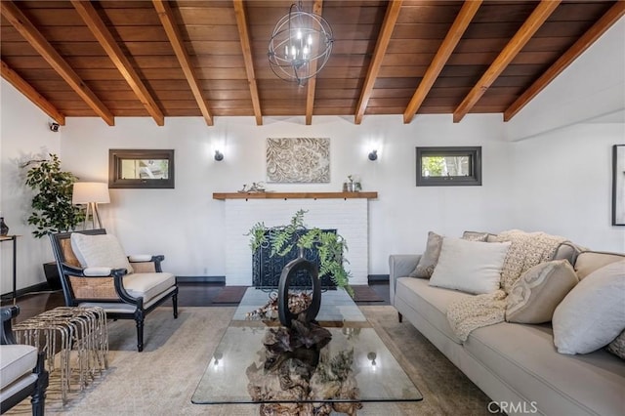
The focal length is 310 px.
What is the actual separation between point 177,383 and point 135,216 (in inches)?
136

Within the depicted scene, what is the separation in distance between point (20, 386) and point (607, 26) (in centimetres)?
563

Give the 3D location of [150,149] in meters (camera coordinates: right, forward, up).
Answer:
(-2.50, 4.73, 0.90)

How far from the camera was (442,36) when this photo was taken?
11.4 feet

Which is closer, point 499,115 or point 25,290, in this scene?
point 25,290

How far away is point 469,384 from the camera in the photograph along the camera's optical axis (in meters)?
1.97

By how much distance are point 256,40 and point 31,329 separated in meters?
3.26

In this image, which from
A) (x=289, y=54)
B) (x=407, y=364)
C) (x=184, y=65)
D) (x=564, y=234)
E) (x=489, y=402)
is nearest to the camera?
(x=489, y=402)

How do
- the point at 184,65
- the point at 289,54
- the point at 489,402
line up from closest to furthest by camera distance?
the point at 489,402 < the point at 289,54 < the point at 184,65

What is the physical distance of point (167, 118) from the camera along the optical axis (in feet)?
15.6

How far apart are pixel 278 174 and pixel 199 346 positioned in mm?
2786

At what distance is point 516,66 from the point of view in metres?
3.93

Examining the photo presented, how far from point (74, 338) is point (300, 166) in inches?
133

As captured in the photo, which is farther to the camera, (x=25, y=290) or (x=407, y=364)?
(x=25, y=290)

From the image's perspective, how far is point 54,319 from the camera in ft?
6.64

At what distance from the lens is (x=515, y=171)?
4.81 meters

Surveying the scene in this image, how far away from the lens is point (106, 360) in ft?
7.18

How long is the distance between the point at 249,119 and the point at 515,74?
3.76m

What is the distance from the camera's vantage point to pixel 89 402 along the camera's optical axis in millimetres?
1809

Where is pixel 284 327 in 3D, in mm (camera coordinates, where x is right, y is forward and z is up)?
(-171, 1881, -737)

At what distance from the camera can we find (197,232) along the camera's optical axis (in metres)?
4.77

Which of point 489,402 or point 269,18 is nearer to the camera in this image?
point 489,402

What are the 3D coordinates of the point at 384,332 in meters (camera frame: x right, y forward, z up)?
(0.65, 2.75, -1.12)
